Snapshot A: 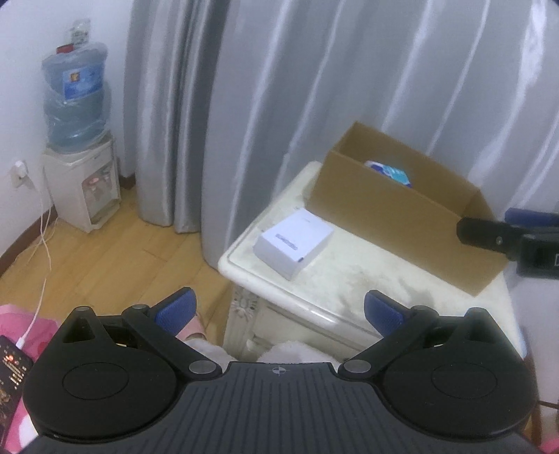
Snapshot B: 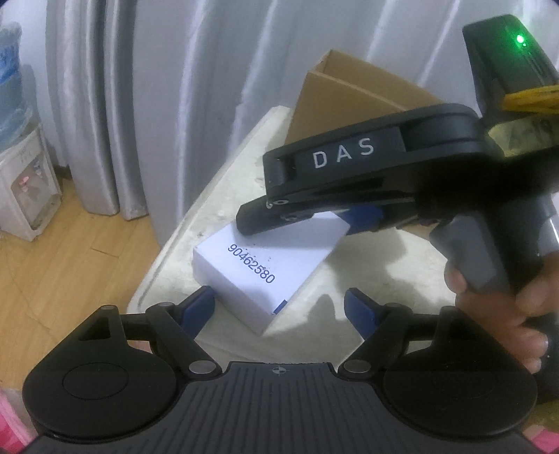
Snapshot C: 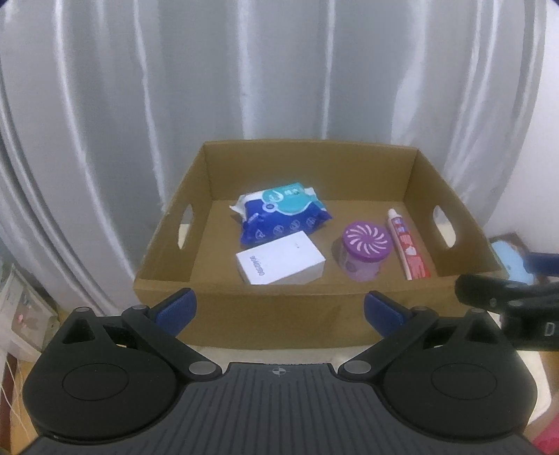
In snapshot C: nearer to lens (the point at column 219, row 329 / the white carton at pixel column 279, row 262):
the point at column 219, row 329
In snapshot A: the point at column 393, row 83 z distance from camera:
20.6 inches
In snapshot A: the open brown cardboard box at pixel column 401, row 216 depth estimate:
13.1 inches
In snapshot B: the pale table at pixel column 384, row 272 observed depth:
8.1 inches
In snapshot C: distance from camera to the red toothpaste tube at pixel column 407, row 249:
14.1 inches
